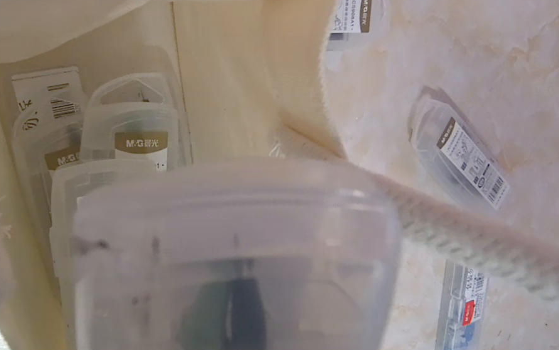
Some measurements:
Tell me the distance between the spot at column 347, row 48 and the spot at column 78, row 95. In mm, please.
Answer:
175 mm
whats closer to the camera the spot at column 387, row 135 or the spot at column 524, row 87
Answer:
the spot at column 387, row 135
Quick one: depth of the spot at column 347, row 48, in mm?
Answer:
295 mm
Any idea how far the spot at column 447, row 31 is from the spot at column 386, row 135, in mm?
Answer:
88 mm
Can you tell how far the spot at column 513, row 56 is from the camera, in mm?
Answer:
411 mm
What's the depth of the spot at column 386, row 135 in this frame, in mm?
Answer:
345 mm
Length of the straight line joining the spot at column 387, row 135 and the spot at column 513, row 56, in mm?
Answer:
150 mm
Which of the spot at column 78, row 95 and the spot at column 447, row 31 is at the greater distance from the camera?
Answer:
the spot at column 447, row 31
